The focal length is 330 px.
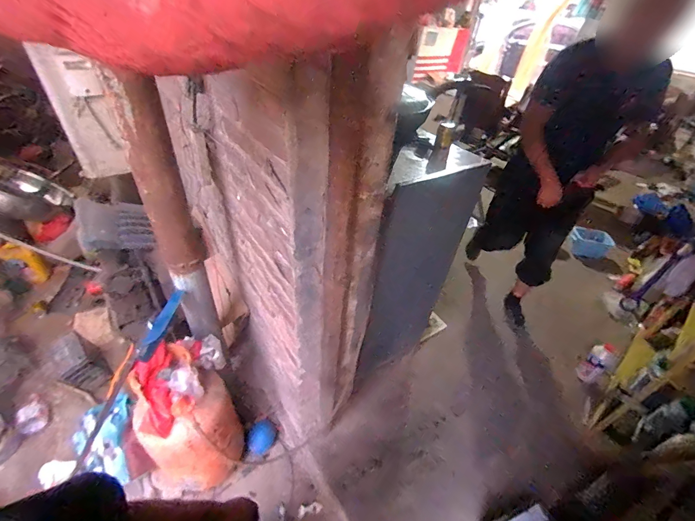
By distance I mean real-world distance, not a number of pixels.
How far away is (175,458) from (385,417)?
2.738 feet

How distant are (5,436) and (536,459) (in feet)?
7.01

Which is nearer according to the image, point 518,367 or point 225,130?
point 225,130

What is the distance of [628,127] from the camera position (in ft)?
4.55

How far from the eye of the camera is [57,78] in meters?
1.38

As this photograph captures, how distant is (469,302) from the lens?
6.957 feet

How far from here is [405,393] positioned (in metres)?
1.53

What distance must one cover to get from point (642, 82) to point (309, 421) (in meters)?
1.93

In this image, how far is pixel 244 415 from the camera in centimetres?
150.0

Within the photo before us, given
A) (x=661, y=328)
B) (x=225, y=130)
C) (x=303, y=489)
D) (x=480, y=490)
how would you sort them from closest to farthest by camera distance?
(x=225, y=130), (x=480, y=490), (x=303, y=489), (x=661, y=328)

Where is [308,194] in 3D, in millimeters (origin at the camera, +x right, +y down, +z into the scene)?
(-79, -135, 670)

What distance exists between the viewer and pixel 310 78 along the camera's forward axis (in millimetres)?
541

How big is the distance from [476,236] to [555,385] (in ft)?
3.12

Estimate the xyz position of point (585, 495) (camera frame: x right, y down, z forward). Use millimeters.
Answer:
(836, 826, 1162)

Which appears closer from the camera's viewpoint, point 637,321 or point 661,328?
point 661,328

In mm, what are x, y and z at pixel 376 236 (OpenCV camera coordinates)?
(80, -67, 913)

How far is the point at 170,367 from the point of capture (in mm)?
1094

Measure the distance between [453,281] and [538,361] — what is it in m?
0.66

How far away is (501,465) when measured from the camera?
1.30m

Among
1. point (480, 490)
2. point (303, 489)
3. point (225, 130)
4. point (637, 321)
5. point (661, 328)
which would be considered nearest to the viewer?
point (225, 130)

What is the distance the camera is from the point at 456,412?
1.52 m

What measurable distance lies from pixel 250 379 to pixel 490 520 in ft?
3.82

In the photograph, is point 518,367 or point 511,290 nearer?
point 518,367
